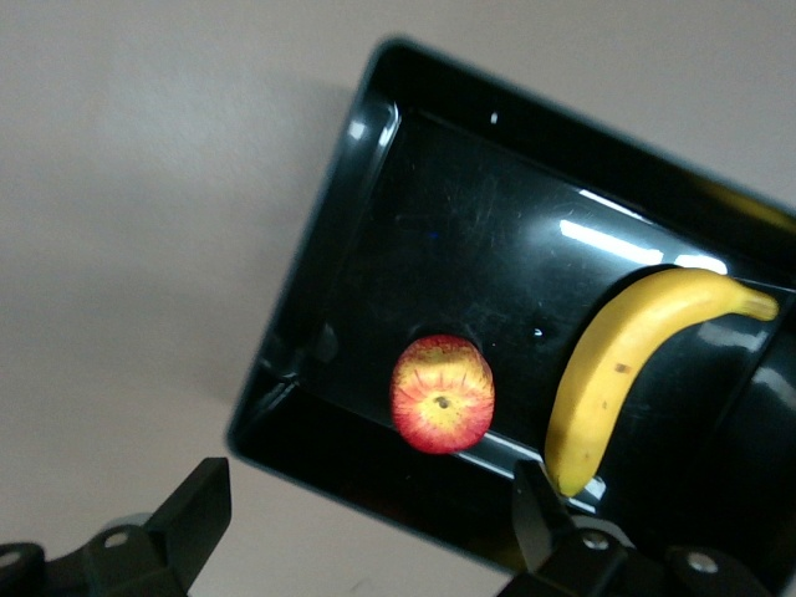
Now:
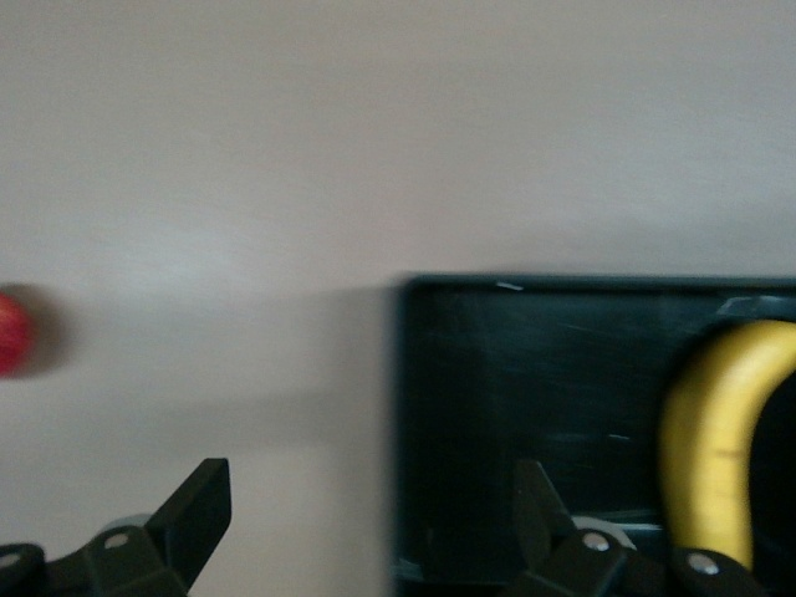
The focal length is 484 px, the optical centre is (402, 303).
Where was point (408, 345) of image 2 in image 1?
[383, 165]
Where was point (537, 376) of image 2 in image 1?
[489, 245]
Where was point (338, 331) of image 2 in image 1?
[323, 125]
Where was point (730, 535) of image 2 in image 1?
[596, 445]
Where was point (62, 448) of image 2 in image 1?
[23, 133]
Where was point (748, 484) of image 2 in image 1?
[633, 424]
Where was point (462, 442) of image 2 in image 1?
[394, 278]
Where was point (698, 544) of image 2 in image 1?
[565, 443]
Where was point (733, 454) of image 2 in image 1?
[631, 374]
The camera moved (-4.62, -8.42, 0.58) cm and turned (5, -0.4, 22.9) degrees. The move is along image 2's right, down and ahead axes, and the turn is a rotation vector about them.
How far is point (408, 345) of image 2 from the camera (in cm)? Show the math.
Same point in image 1: (383, 165)
Lens distortion: small
Without the rotation = (383, 165) rotated by (-5, 0.4, -22.9) degrees = (344, 226)
Shift in y = 226 - 345 = -119 px
Pixels from centre = 226 - 303 = -77 px
Depth = (focal length · move down - pixels from centre · move ahead) / shift = (484 · (-8.42) - (-77) · 0.58) / (-119) = (-4075.28 - (-44.66)) / (-119) = -4030.62 / (-119) = 33.9 cm
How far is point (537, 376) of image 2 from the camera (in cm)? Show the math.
Same point in image 1: (489, 245)
Lens distortion: small
Without the rotation = (489, 245) rotated by (-5, 0.4, -22.9) degrees = (471, 257)
Shift in y = 257 - 376 = -119 px
Pixels from centre = 257 - 303 = -46 px
Depth = (focal length · move down - pixels from centre · move ahead) / shift = (484 · (-8.42) - (-46) · 0.58) / (-119) = (-4075.28 - (-26.68)) / (-119) = -4048.6 / (-119) = 34.0 cm
